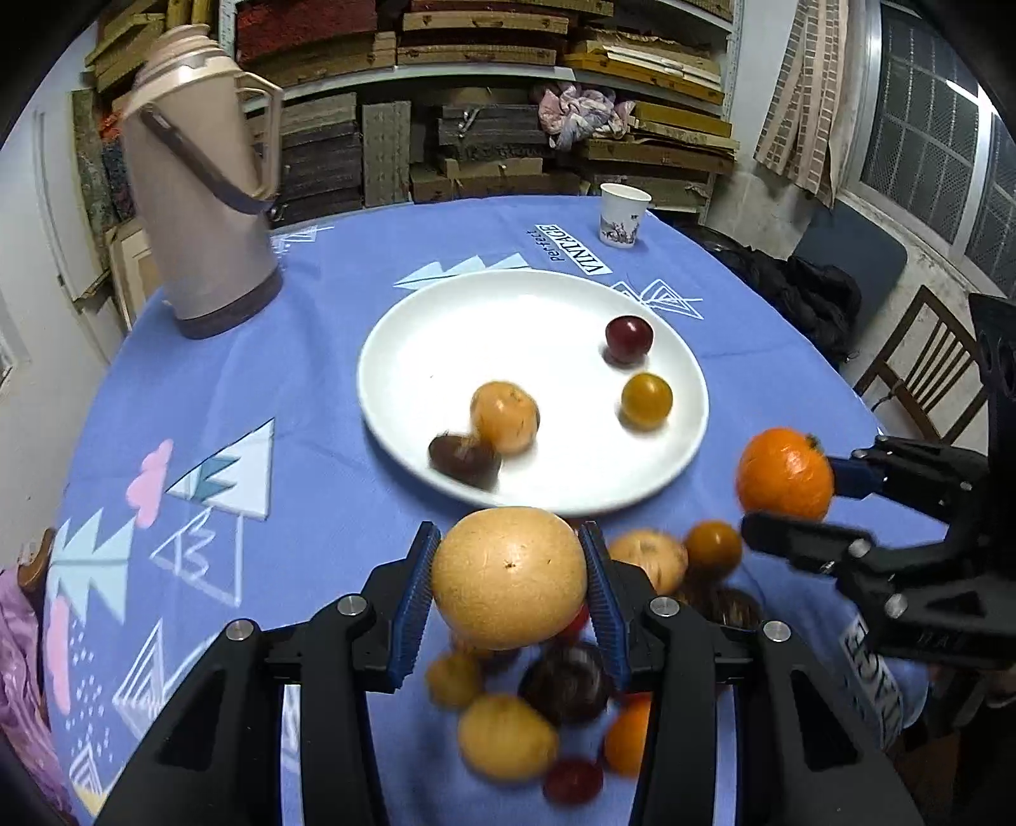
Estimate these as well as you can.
(1) Work out how far the white plate at pixel (x=531, y=328) is from the camera's viewpoint. Answer in centimetres. No need to be exact. Just the number.
Solution: 34
(2) Estimate depth: the beige thermos jug at pixel (x=230, y=270). Answer in centimetres. No need to be exact. Just the number.
Solution: 32
(3) Depth to the pale yellow fruit at pixel (x=506, y=741), please. Answer in centimetres. No need to be exact. Just the number.
Solution: 12
(4) Exceeds 1.5 cm in width: the dark brown chestnut-like fruit at pixel (x=470, y=460)? Answer yes or no.
Solution: Yes.
(5) distance the white plate at pixel (x=531, y=328) and the beige thermos jug at pixel (x=230, y=270)
Answer in centimetres. No need to be exact. Just the number.
Solution: 34
(6) For the dark brown chestnut-like fruit at pixel (x=470, y=460) and the paper cup at pixel (x=622, y=204), which is farther from the camera?
Solution: paper cup
